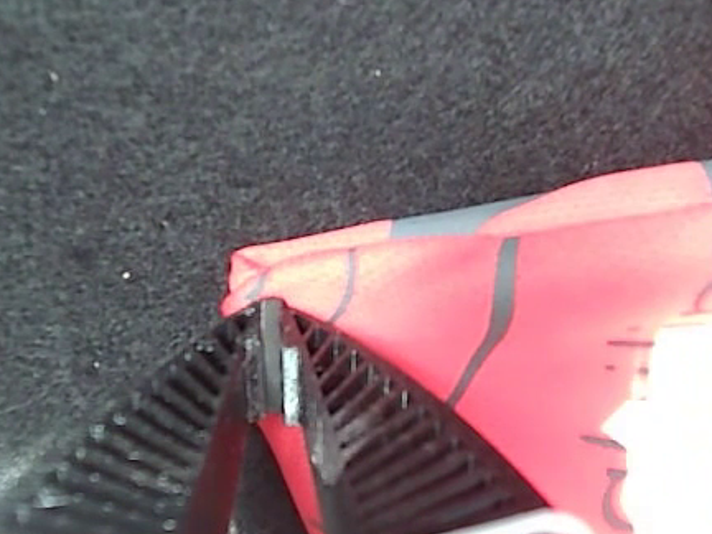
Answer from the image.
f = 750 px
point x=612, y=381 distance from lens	126mm
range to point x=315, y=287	119mm
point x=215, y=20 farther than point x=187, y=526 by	24mm
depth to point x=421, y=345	121mm
